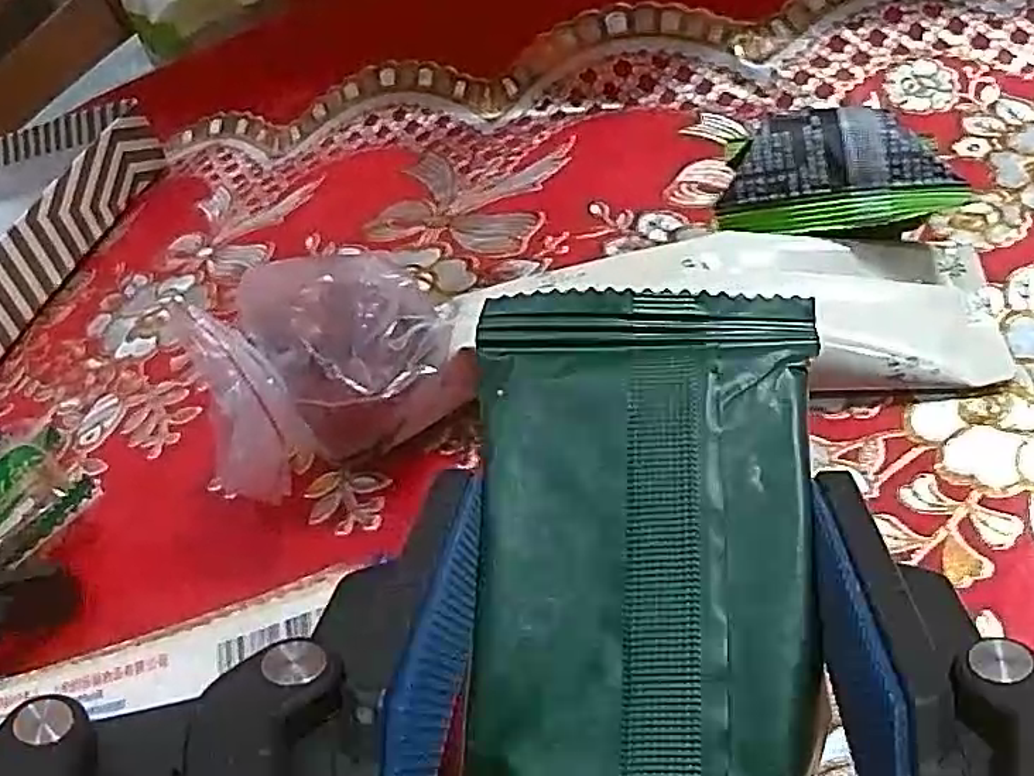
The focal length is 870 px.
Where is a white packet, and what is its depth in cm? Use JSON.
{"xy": [900, 322], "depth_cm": 19.6}
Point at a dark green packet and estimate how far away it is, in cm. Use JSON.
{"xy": [644, 601], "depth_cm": 10.1}
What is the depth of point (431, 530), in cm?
10.0
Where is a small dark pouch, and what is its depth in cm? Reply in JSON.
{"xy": [835, 163], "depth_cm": 21.4}
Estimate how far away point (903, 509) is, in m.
0.17
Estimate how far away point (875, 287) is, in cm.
20.3
